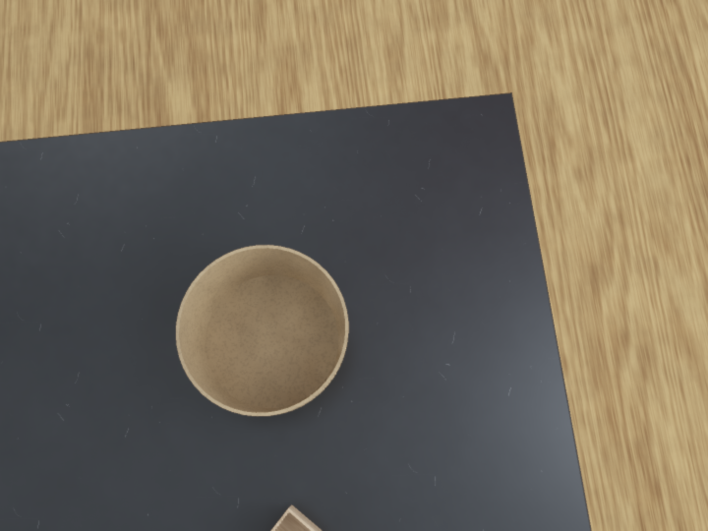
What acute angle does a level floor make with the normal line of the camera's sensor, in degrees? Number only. 75
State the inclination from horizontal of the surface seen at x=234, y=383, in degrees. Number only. 0
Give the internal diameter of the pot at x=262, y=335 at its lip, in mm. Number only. 138
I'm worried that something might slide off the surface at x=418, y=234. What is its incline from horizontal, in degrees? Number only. 0
